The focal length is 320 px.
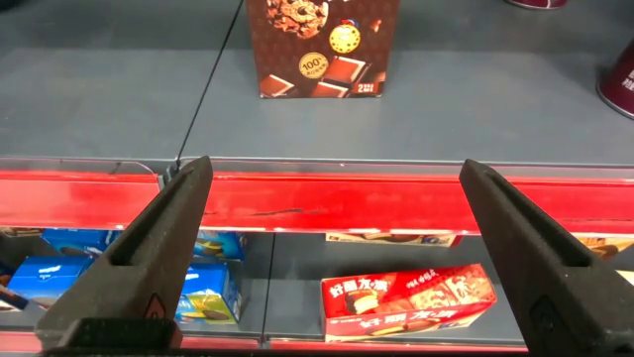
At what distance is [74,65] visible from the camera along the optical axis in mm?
361

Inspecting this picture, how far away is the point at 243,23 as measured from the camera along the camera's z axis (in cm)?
39.6

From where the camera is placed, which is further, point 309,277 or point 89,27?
point 309,277

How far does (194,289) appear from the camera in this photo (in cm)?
45.7

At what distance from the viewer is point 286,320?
1.798 feet

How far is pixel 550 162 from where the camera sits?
26.3 cm

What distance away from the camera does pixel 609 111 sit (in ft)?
0.985

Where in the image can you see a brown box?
[322,50]

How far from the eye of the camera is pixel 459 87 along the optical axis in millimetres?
325

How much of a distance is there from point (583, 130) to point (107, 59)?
0.495 meters

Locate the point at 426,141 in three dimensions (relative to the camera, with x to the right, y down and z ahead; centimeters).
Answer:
(9.6, -3.2, 27.9)

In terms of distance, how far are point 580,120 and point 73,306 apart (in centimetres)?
37.9

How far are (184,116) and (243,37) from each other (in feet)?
0.462

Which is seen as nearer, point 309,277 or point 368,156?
point 368,156

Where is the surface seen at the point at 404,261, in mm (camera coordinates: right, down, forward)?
(160, 150, 583)

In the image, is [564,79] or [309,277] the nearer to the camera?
[564,79]

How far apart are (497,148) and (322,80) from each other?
0.165 meters

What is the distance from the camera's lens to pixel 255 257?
0.617 meters
